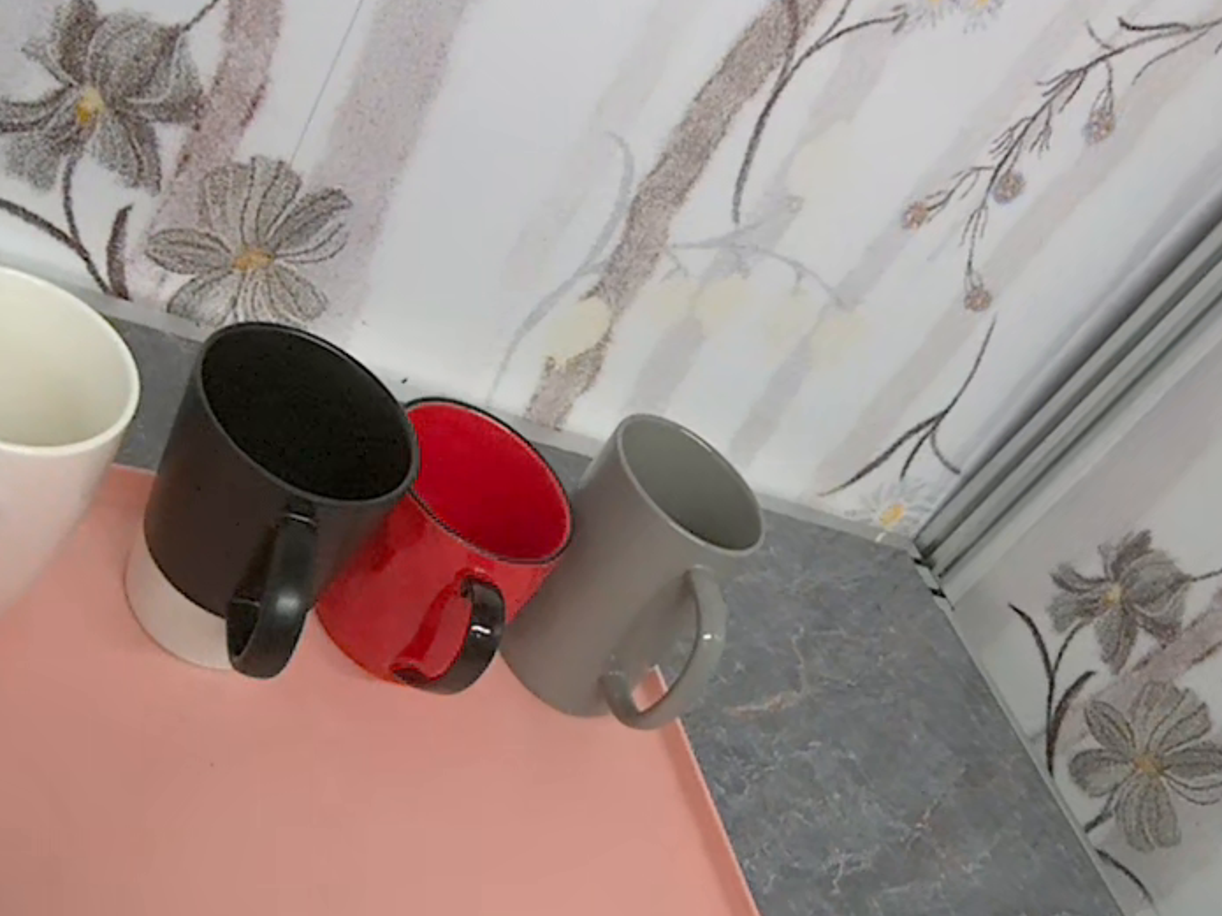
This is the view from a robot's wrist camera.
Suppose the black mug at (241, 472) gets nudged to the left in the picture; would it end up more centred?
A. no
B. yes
A
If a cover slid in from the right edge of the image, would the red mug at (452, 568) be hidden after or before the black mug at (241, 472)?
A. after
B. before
B
